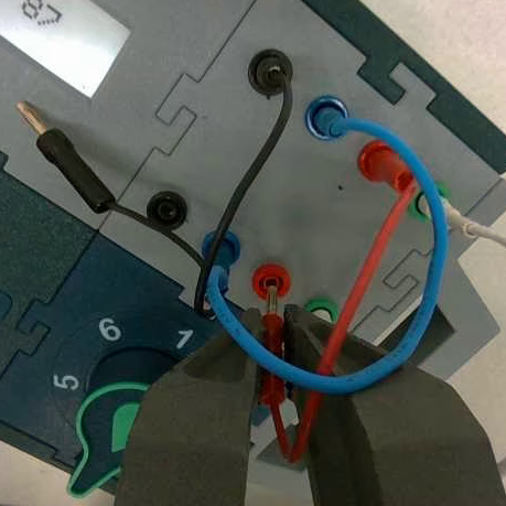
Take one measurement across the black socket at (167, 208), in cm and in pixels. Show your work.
Physical size ≈ 1.3 cm
Opposite edges: (150, 199), (185, 217)
Size in pixels = √((185 − 150)² + (217 − 199)²) = 39 px
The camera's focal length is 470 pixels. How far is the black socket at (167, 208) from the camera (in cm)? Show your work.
Distance from the camera = focal length × physical size / size in pixels = 470 × 1.3 / 39 = 15.7 cm
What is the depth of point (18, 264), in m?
0.17
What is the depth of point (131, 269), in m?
0.17
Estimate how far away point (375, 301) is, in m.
0.18
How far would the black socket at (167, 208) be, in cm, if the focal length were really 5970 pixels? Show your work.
Distance from the camera = focal length × physical size / size in pixels = 5970 × 1.3 / 39 = 199.0 cm
